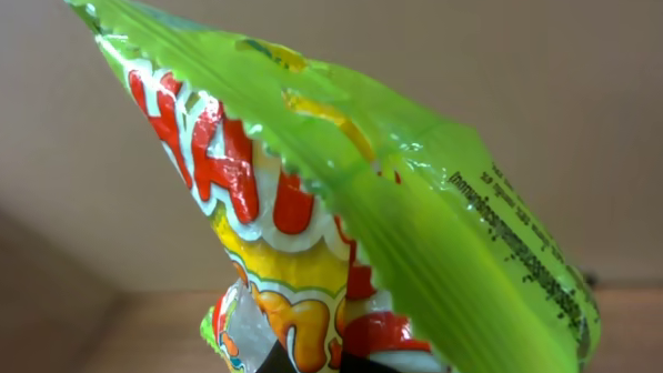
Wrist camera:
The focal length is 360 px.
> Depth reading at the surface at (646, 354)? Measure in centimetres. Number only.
30.1
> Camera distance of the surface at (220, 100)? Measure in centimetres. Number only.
6.7
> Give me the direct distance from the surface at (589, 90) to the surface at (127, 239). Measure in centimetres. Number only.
63.5
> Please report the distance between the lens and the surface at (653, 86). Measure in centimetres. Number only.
20.2
